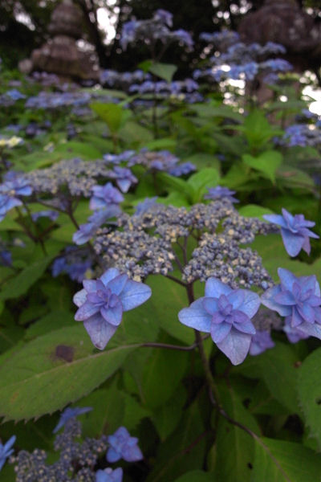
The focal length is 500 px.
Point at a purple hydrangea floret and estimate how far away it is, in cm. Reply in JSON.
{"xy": [225, 317], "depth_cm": 17.0}
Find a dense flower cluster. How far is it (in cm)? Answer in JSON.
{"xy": [180, 226], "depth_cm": 22.5}
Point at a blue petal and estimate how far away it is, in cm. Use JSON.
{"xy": [236, 346], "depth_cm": 16.9}
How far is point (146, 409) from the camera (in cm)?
27.6
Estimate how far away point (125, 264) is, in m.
0.196
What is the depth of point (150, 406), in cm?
27.6
